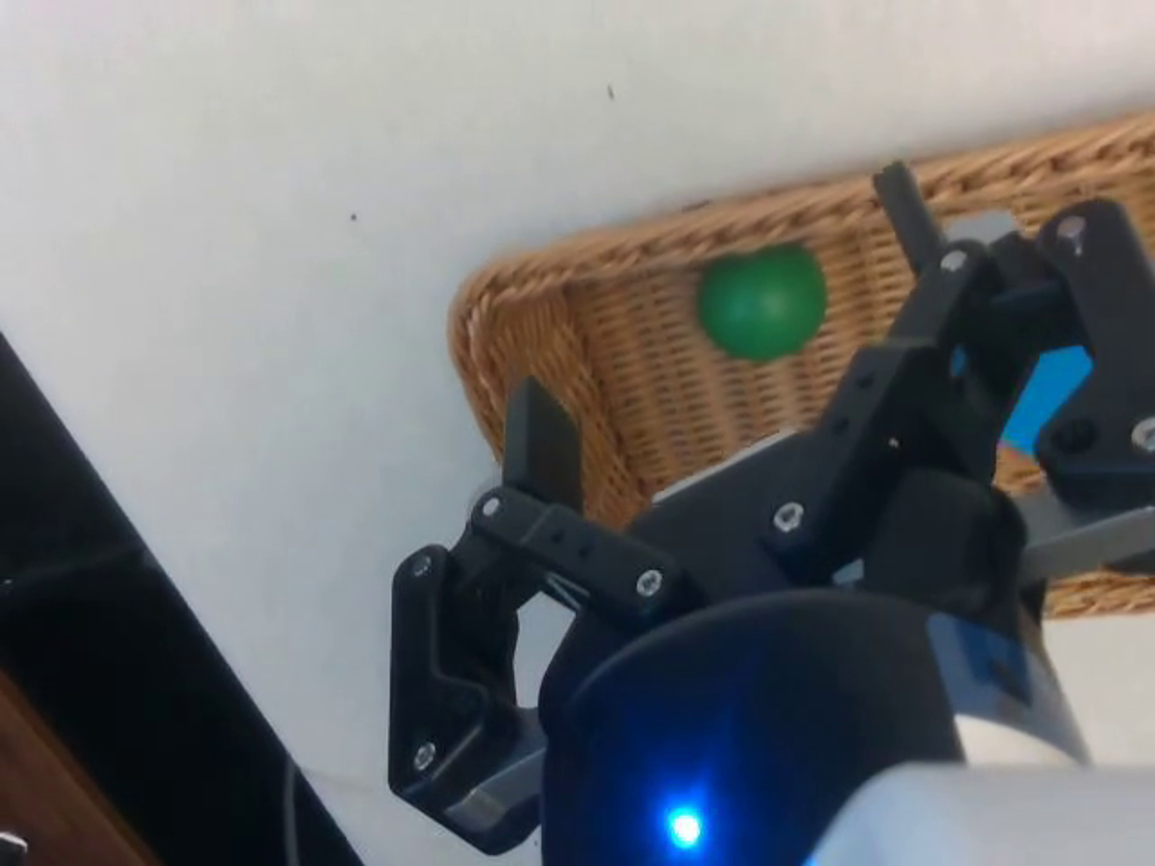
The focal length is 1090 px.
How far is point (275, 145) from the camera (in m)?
0.418
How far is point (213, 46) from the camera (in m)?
0.399
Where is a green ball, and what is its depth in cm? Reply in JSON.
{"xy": [764, 298], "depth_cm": 37.4}
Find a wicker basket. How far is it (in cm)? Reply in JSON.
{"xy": [587, 314], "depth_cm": 42.2}
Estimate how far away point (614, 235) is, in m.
0.351
